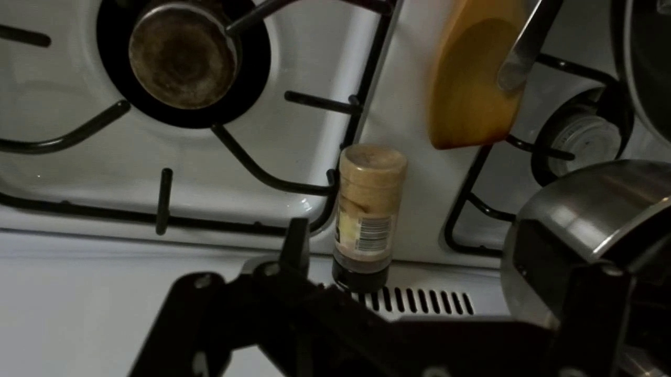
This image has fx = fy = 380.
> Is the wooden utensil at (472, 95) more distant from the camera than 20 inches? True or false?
False
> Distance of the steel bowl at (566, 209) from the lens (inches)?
9.4
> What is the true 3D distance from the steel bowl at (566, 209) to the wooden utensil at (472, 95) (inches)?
3.7
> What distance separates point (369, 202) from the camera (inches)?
9.7
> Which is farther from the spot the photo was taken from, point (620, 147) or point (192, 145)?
point (620, 147)
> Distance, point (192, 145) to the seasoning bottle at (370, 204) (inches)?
5.2
